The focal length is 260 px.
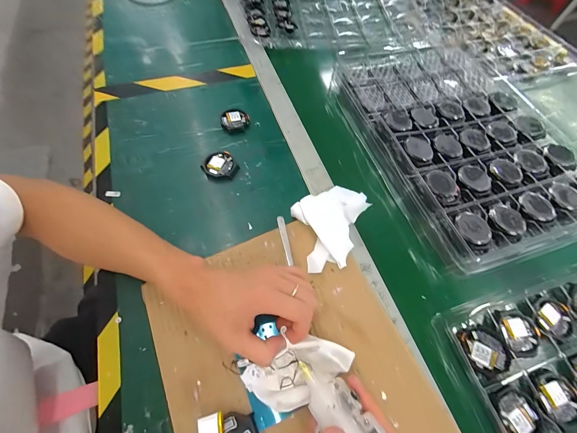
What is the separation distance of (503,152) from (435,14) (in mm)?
507

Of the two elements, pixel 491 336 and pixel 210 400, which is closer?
pixel 210 400

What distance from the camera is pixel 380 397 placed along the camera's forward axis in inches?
10.57

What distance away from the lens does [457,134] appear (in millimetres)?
428

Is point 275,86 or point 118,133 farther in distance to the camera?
point 275,86

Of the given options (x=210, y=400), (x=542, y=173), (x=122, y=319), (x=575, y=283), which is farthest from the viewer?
(x=542, y=173)

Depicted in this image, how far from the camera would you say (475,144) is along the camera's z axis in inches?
16.64

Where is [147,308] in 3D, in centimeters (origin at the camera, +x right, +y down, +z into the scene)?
(-16.6, 10.8, 30.3)

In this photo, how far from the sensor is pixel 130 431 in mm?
254

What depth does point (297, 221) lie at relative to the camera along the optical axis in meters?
0.360

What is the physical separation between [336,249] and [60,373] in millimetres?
428

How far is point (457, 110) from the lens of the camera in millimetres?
454

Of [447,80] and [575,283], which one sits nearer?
[575,283]

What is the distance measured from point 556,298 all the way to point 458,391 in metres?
0.188

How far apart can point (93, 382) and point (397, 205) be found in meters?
0.537

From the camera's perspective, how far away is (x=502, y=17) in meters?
0.688

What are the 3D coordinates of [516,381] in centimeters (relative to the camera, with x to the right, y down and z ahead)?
(25.4, 18.4, 28.8)

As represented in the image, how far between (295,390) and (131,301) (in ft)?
0.705

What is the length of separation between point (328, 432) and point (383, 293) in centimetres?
18.5

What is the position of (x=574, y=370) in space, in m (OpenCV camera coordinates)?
(0.330, 0.177, 0.298)

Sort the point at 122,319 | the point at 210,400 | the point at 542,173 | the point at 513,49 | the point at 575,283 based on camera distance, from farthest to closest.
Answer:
1. the point at 513,49
2. the point at 542,173
3. the point at 575,283
4. the point at 122,319
5. the point at 210,400

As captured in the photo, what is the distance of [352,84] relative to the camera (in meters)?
0.475

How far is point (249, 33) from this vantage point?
0.575 m
